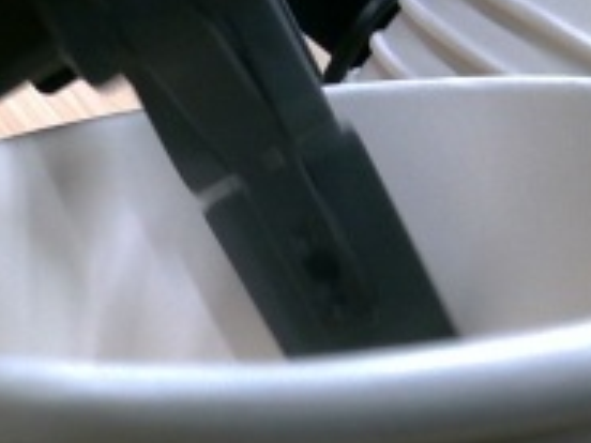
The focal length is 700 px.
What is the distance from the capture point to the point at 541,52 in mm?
172

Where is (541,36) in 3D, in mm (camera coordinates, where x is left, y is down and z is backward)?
(-56, -43, -171)

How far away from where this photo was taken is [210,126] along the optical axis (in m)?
0.07

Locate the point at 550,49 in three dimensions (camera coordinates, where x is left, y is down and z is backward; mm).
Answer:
(-58, -40, -171)

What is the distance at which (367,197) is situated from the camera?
0.09 metres

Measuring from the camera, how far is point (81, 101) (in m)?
0.34

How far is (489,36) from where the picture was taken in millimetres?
177

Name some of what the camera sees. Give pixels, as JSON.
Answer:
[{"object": "cup", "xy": [435, 399]}]

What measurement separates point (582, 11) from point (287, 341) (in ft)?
0.38

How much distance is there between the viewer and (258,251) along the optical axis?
0.298 ft

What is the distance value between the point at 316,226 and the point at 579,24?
0.358ft

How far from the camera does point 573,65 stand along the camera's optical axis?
0.17 metres

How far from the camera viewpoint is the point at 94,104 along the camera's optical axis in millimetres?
346
